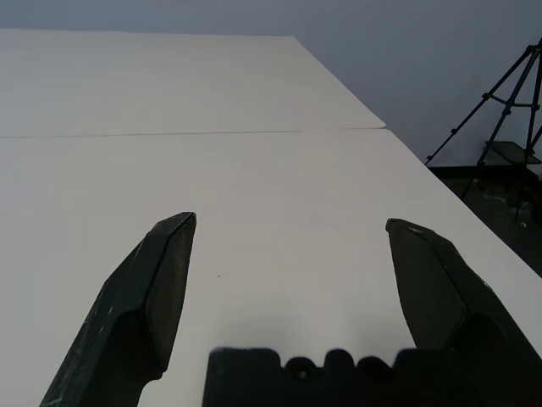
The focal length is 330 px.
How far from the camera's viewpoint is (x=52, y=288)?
0.21m

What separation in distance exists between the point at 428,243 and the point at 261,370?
62mm

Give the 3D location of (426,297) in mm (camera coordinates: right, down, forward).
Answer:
(45, 26, 93)

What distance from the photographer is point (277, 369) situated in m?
0.06

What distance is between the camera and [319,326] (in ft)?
0.65

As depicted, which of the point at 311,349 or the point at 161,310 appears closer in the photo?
the point at 161,310

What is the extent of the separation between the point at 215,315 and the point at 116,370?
0.471ft

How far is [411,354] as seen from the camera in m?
0.06

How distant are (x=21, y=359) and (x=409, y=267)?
0.20 meters

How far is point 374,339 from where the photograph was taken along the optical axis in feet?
0.63

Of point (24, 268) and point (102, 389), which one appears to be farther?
point (24, 268)

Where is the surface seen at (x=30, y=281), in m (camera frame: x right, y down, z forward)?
(-0.155, 0.052, 0.217)

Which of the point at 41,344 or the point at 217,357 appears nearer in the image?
the point at 217,357

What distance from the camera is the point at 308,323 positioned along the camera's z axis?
7.83 inches

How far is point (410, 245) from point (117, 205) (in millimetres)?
247

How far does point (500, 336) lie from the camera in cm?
7.0

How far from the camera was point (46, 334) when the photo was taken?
18.8 cm

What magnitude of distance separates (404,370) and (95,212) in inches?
10.70

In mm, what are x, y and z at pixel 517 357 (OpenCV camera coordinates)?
(50, 31, 65)

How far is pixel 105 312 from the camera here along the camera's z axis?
67 mm

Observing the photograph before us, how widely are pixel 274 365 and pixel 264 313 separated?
14.8 centimetres
